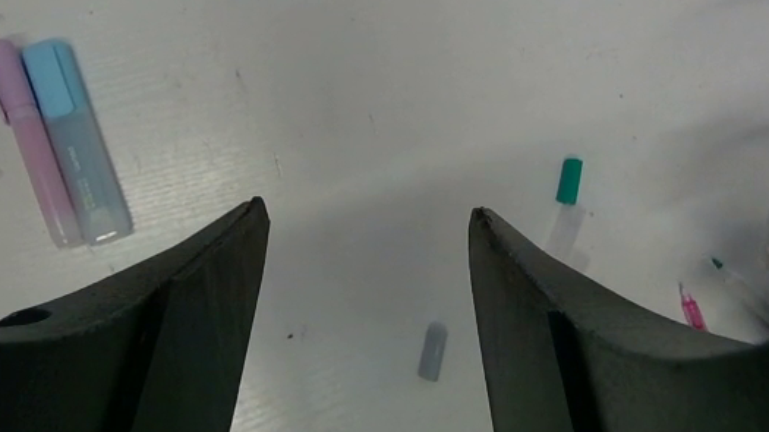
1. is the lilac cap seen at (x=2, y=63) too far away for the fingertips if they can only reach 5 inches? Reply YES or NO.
YES.
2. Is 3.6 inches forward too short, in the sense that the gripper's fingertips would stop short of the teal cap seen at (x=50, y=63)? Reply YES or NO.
YES.
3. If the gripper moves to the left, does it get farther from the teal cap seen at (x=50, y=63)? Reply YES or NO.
NO.
